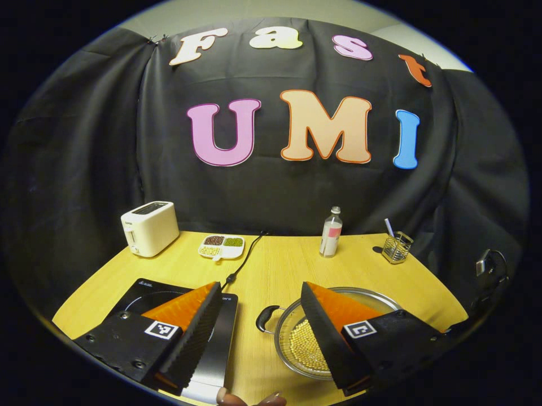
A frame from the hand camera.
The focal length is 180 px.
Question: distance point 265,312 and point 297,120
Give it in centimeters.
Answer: 63.1

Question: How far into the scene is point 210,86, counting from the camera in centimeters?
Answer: 55.8

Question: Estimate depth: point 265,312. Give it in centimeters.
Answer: 27.3

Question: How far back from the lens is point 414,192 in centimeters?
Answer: 62.0

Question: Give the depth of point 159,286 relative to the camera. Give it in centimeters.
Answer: 31.6

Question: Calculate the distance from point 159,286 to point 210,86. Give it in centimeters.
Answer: 79.7

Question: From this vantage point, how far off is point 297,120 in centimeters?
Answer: 56.4

